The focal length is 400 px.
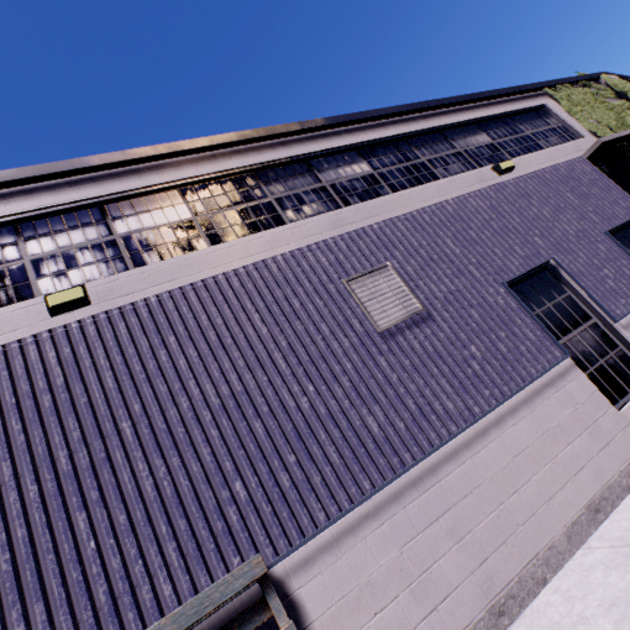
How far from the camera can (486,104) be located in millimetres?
10502

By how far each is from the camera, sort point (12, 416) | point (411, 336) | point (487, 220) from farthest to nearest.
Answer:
1. point (487, 220)
2. point (411, 336)
3. point (12, 416)

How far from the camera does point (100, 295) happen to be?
4997 millimetres

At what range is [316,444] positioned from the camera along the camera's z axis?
488 centimetres

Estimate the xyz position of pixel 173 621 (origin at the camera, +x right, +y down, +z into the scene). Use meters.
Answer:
(-1.25, 2.68, 3.52)

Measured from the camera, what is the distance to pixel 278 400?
5.00 metres

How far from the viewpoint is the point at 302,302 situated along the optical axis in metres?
5.83

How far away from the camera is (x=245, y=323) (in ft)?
17.7

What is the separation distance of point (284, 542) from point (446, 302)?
4.28 metres

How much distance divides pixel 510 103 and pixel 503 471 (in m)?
9.93

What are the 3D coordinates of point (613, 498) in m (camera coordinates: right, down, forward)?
(3.89, 2.39, 5.67)

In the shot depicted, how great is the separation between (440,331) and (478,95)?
7.58 m

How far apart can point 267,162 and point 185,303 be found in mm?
3423

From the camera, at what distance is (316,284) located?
19.9 feet

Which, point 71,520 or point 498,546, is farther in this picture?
point 498,546

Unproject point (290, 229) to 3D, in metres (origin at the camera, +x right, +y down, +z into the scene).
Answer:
(-0.42, -1.44, 6.48)

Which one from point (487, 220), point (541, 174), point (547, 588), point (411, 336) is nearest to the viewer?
point (547, 588)

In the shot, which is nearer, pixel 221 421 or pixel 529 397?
pixel 221 421

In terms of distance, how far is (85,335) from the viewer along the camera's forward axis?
4698mm

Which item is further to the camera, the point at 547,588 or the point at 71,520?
the point at 547,588

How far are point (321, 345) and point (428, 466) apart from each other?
6.56 ft

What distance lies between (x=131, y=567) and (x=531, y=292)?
7.35 m

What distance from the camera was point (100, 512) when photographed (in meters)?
3.91
